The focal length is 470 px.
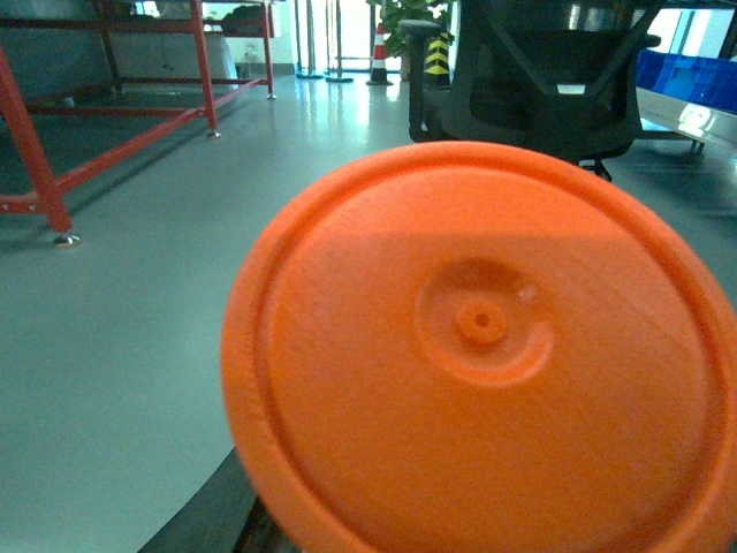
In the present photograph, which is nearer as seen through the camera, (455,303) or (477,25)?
(455,303)

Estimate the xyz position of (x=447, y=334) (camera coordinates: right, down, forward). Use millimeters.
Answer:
(10, 7, 65)

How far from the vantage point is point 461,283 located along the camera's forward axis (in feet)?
0.217

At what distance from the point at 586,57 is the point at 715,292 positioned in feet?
3.683

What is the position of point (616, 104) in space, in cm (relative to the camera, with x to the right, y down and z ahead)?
(55.9, -42.6, 107.3)

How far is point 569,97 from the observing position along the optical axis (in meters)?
0.941

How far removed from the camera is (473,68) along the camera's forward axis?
1.032m

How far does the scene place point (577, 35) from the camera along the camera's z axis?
0.962 metres

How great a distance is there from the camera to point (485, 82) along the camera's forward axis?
1046 millimetres

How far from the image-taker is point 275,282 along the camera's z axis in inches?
2.61

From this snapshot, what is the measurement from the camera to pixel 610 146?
107.0cm

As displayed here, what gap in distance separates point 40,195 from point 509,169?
1671mm

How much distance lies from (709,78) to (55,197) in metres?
2.200

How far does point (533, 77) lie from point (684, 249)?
101.9 cm

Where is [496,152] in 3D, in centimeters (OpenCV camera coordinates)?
(1.7, -1.9, 6.6)

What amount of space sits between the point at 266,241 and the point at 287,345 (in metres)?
0.015

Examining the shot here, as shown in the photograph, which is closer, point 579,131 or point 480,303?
point 480,303

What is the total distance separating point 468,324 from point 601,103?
1187 millimetres

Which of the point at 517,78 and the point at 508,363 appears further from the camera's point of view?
the point at 517,78

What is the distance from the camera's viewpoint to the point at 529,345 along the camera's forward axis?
6.5 centimetres

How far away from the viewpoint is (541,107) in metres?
0.959
